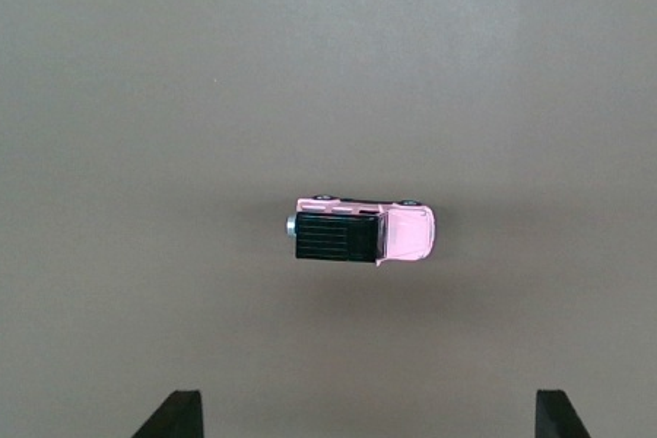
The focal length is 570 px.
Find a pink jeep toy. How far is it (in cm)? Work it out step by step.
Location: (332, 228)
Opposite edges: (286, 227), (432, 234)
Apparent size = sqrt((432 - 286)^2 + (234 - 227)^2) = 146 px
Real size ≈ 12.8 cm
Depth = focal length * real size / apparent size = 570 * 12.8 / 146 = 50.0 cm
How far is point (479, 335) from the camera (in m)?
0.558
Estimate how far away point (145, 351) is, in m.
0.563
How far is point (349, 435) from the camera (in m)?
0.577
